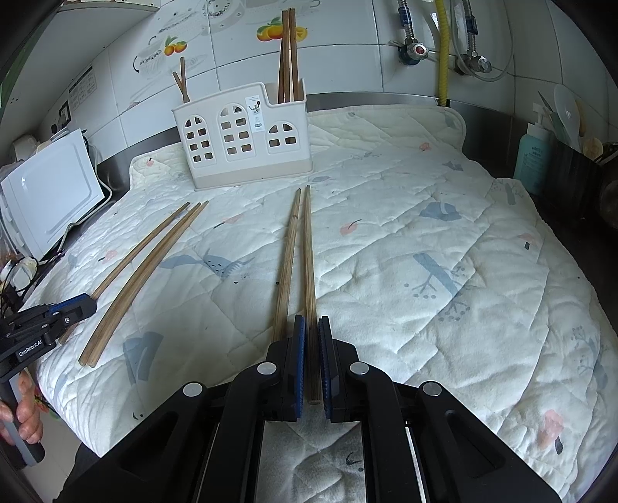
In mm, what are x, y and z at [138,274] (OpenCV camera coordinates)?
(-163, 11, 187)

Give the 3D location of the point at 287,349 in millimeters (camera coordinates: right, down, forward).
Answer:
(-8, 34, 90)

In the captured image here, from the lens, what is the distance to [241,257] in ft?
0.627

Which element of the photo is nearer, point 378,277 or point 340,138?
point 378,277

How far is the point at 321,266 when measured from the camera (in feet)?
0.560

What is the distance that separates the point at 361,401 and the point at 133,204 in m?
0.502

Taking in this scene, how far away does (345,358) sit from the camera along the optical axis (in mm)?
85

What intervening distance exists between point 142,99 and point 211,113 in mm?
375

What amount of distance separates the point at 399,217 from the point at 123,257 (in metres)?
0.312

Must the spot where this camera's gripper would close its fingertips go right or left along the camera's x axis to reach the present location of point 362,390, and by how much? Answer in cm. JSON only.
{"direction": "right", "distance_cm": 1.7}

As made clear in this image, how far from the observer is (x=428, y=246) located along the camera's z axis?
0.170 m

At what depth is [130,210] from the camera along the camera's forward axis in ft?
1.141

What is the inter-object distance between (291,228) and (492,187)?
0.899 ft

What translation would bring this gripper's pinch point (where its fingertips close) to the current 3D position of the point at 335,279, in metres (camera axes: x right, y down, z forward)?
(0.017, -0.026, 0.029)

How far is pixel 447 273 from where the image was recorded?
0.147m

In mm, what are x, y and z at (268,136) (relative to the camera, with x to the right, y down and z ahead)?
(-54, -171, 287)

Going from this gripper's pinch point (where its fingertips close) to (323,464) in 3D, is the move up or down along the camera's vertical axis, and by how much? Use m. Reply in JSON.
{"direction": "down", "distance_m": 0.048}

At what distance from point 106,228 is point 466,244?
521mm

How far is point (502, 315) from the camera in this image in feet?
0.364

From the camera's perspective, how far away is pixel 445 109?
0.329 m

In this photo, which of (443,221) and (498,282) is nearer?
(498,282)

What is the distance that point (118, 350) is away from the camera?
127 millimetres

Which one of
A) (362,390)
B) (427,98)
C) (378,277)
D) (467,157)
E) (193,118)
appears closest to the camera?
(362,390)

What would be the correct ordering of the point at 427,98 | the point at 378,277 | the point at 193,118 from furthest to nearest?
the point at 427,98, the point at 193,118, the point at 378,277

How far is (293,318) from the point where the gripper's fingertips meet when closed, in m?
0.014

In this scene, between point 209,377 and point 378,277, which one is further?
point 378,277

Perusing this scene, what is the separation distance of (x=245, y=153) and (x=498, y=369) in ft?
1.164
